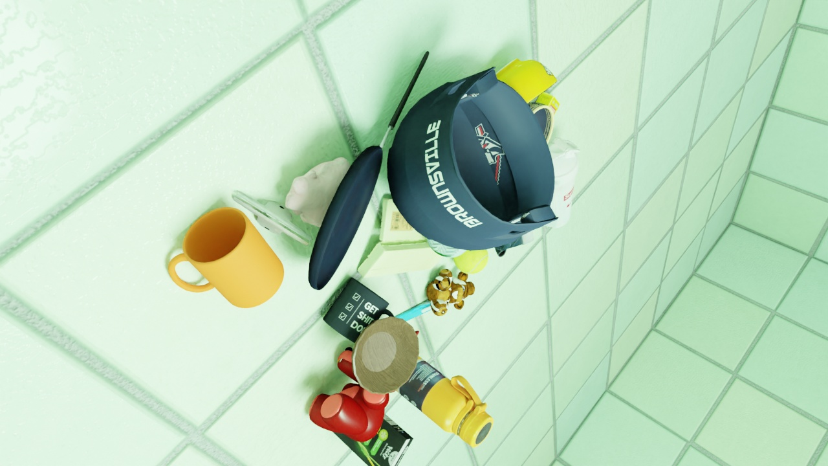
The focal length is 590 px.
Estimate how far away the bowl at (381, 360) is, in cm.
89.1
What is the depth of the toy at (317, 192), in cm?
74.0
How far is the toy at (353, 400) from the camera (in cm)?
97.9
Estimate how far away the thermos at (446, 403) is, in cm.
104.8
